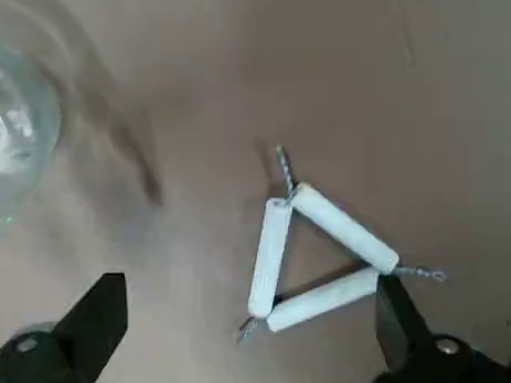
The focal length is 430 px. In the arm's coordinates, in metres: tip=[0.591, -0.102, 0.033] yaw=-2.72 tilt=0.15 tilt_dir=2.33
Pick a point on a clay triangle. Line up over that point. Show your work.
Clay triangle: at (313, 257)
Going straight down, the gripper lands at: (255, 234)
Offset right in the image ≈ 0.026 m
Offset up in the image ≈ -0.013 m
Image right, in the arm's axes = (cos(yaw), sin(yaw)) = (cos(-2.72), sin(-2.72)) = (-0.912, -0.409)
Image up, in the arm's axes = (-sin(yaw), cos(yaw)) = (0.409, -0.912)
Move = offset right × image right + offset up × image up = 0.026 × (-0.912, -0.409) + (-0.013) × (0.409, -0.912) = (-0.029, 0.001) m
New position = tip + move = (0.591, -0.102) + (-0.029, 0.001) = (0.562, -0.101) m
Distance to move = √((-0.029)² + 0.001²) = 0.029 m
Lined up to begin with (within 0.02 m)? 0.029 ≥ 0.02, so no
